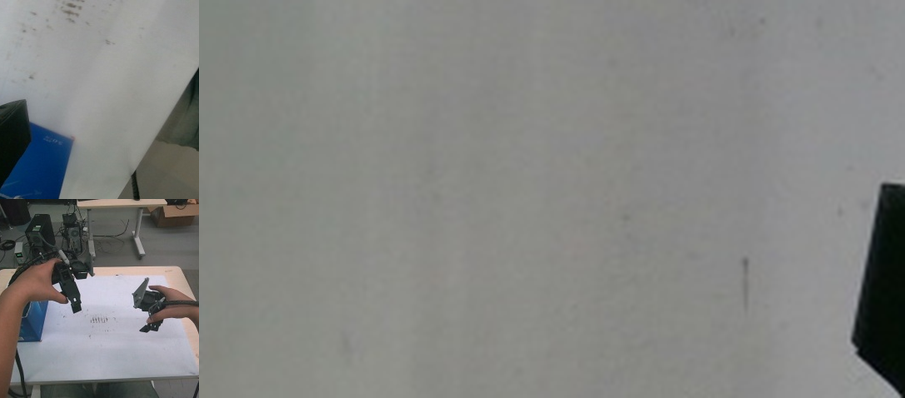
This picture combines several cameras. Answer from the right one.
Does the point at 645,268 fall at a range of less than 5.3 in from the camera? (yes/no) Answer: No.
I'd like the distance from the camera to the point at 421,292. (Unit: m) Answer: Maybe 0.221 m.
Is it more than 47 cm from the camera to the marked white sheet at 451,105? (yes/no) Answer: No.
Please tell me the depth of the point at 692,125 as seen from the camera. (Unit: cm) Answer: I'd estimate 23.4 cm.
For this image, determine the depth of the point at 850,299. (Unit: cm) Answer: Close to 24.5 cm.
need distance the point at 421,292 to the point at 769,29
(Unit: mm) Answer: It comes to 136 mm.
